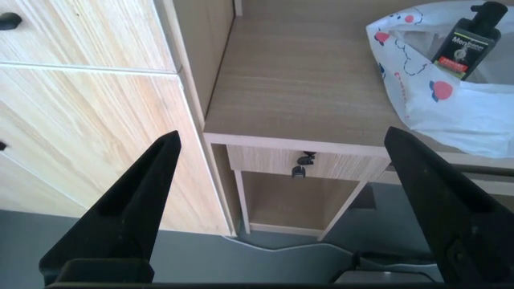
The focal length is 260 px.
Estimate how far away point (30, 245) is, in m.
1.024
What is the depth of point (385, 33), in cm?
42.1
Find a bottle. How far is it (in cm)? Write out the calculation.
Position in the image: (471, 39)
Edge pixels: (455, 24), (491, 49)
Span in the image = sqrt((491 - 455)^2 + (49 - 24)^2) = 44 px
Real span: about 6.3 cm
Depth = focal length * real span / span in the image = 260 * 6.3 / 44 = 37.2 cm
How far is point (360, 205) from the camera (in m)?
1.086
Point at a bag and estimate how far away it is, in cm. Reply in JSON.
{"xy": [455, 111], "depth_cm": 35.4}
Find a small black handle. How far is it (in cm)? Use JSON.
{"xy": [13, 23], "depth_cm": 27.5}
